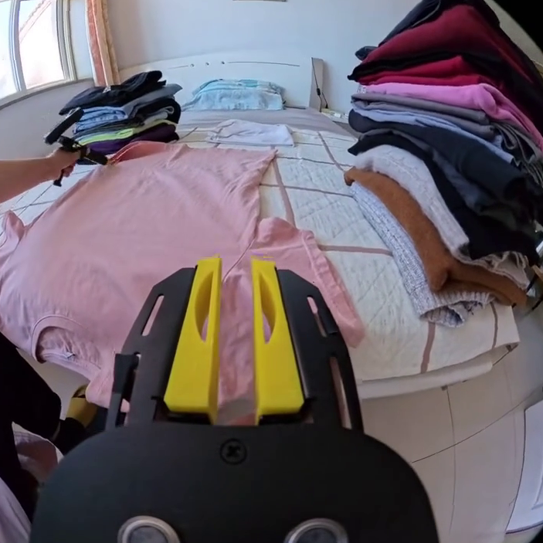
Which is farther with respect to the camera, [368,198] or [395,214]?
[368,198]

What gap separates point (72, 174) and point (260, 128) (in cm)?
74.8

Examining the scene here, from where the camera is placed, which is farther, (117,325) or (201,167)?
(201,167)

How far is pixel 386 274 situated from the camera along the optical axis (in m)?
0.297

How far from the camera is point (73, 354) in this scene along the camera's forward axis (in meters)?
0.223

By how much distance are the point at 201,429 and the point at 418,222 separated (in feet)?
1.085

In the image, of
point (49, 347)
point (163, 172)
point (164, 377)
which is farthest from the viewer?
point (163, 172)

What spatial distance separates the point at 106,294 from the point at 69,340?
0.107 meters

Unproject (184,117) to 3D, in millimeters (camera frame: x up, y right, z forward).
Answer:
(1041, -529, 1156)

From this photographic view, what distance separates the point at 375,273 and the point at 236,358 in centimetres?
22.3

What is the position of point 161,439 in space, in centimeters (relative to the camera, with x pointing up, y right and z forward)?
(-4.2, -2.6, 3.9)

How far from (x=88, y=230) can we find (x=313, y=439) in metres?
0.446

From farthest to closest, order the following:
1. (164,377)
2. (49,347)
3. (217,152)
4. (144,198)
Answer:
(217,152) > (144,198) > (49,347) > (164,377)

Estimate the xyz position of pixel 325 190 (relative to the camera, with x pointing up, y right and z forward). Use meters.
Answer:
(0.183, 0.125, 0.471)

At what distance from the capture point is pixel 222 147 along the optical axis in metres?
0.651

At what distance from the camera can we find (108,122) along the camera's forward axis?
0.506 metres

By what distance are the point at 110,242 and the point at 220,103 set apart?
1.755 metres

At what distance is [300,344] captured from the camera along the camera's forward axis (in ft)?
0.251

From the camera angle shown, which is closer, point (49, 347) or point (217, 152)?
point (49, 347)

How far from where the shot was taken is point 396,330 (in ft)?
0.833

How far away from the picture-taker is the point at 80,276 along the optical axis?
0.240 metres

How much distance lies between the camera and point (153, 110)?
58.4 centimetres

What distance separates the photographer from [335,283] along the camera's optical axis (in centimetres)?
27.2
